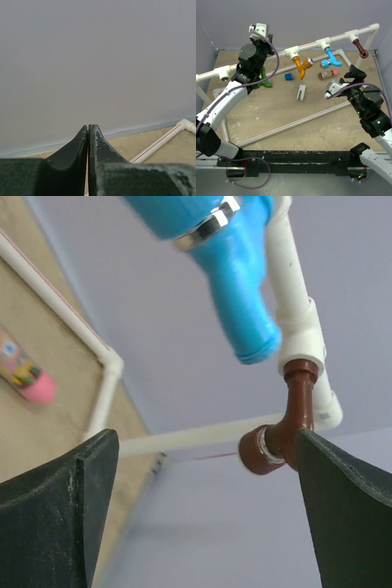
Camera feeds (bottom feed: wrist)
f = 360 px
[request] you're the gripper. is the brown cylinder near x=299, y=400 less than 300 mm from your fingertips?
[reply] yes
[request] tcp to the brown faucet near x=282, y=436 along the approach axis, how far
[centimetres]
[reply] 6.1 cm
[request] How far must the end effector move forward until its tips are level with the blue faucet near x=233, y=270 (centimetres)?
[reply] 3.9 cm
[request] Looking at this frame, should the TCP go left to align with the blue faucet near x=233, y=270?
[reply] no
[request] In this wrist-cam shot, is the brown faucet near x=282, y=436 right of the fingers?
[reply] yes
